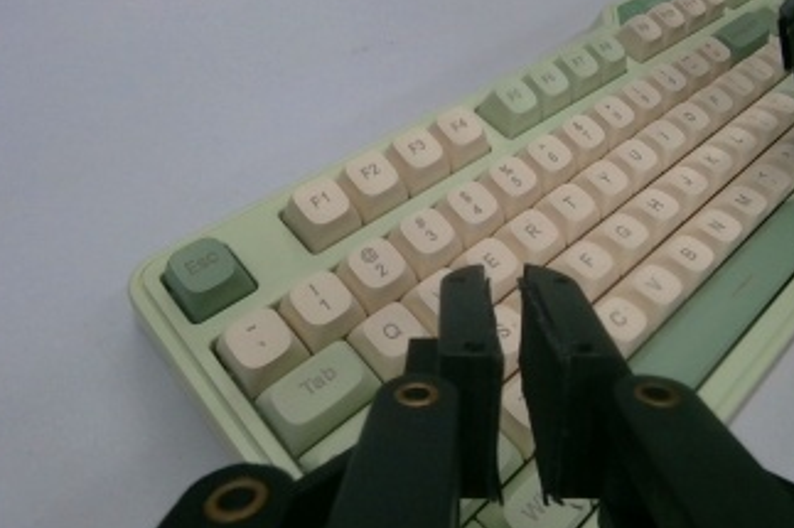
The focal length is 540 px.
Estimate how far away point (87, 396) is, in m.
0.157
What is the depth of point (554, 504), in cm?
12.3
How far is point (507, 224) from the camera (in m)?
0.168
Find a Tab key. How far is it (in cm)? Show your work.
Position in the image: (318, 381)
Endpoints: (275, 429), (363, 362)
Size in the image = √((363 - 275)² + (429 - 362)²) = 111 px
Real size ≈ 2.6 cm
Depth = focal length · real size / size in the image = 540 · 2.6 / 111 = 12.6 cm
